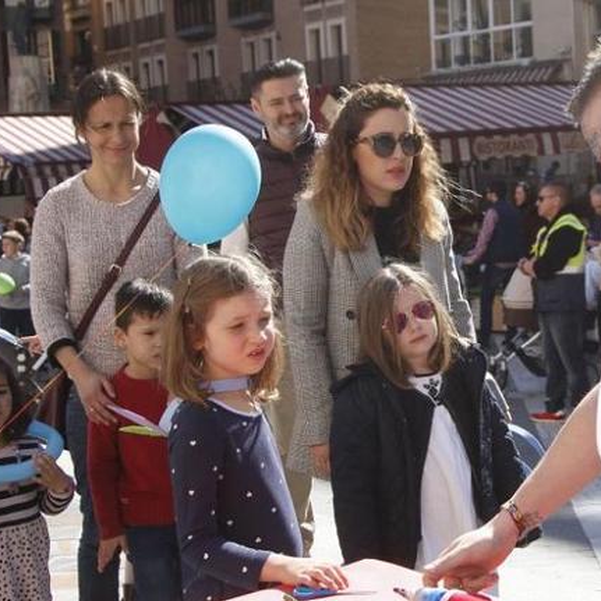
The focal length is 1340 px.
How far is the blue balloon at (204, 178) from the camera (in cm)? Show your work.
Edges: (210, 123), (210, 245)
Real size ≈ 35.6 cm
Size in the image = 245 - 123 = 122 px
Distance from the camera = focal length * real size / size in the image = 1340 * 35.6 / 122 = 391.0 cm
